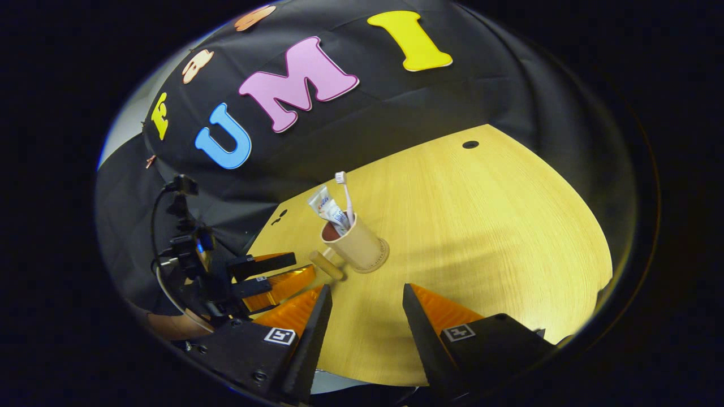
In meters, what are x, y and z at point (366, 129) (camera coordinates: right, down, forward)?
(0.014, -0.314, 0.582)

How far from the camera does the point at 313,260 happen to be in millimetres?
266

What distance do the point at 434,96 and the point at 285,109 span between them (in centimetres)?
50.5

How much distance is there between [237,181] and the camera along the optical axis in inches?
30.66

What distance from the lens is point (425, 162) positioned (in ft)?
1.629

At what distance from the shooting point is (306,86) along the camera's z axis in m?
0.441

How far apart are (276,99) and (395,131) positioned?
44.5cm

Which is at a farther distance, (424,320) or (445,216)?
(445,216)

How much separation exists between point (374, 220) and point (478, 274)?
27.1 cm

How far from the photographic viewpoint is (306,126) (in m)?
0.576

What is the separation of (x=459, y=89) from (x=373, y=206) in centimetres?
51.7

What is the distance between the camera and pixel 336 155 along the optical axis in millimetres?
684

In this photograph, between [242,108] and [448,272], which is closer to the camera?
[448,272]

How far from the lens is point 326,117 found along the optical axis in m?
0.544

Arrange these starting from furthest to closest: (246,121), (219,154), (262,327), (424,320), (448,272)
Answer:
(219,154)
(246,121)
(448,272)
(424,320)
(262,327)

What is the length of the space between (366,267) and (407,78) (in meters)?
0.593

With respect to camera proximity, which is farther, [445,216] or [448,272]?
[445,216]

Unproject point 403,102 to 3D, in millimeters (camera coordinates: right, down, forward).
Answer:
(131, -388, 478)

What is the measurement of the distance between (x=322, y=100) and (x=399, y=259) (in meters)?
0.574

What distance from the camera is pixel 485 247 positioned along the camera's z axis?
8.73 inches

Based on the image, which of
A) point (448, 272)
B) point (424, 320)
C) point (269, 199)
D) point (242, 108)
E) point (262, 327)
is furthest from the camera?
point (269, 199)

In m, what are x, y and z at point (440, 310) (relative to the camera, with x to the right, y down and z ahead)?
(0.052, 0.078, 0.097)

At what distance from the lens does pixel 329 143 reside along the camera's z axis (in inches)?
25.10
